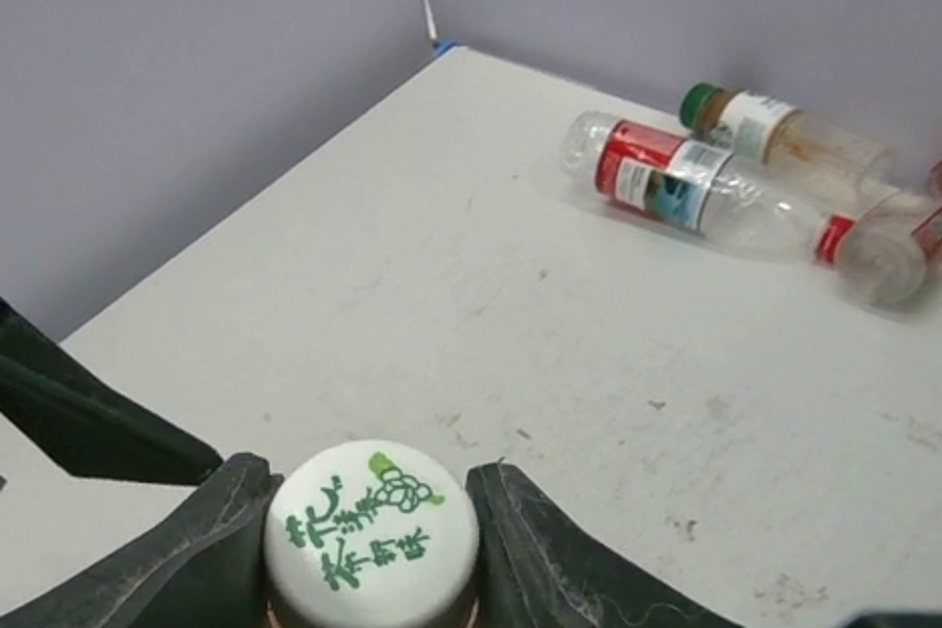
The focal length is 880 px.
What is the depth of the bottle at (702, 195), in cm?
63.7
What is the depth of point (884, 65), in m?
0.64
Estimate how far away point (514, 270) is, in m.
0.71
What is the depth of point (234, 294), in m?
0.76
